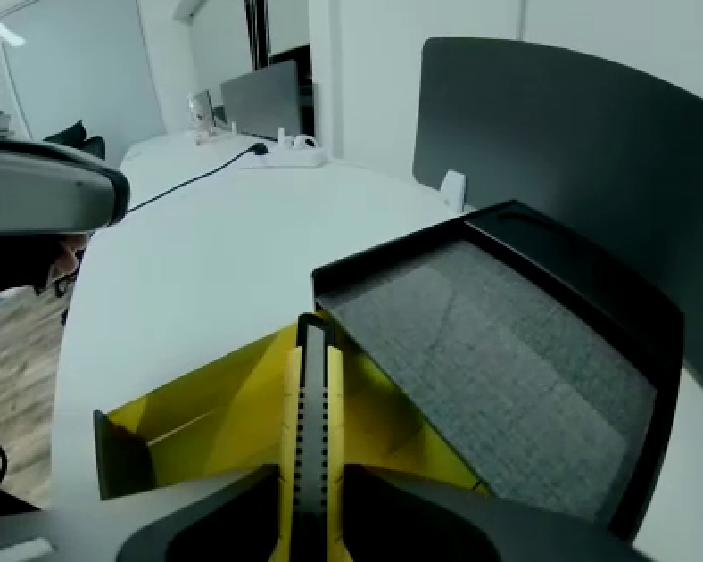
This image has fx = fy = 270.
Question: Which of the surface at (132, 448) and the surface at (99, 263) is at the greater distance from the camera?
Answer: The surface at (99, 263)

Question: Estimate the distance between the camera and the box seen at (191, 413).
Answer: 0.144 metres

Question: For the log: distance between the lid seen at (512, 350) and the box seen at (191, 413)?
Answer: 0.205 metres

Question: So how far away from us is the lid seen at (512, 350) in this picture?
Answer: 0.143 metres

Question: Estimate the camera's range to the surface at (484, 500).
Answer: 0.059 metres

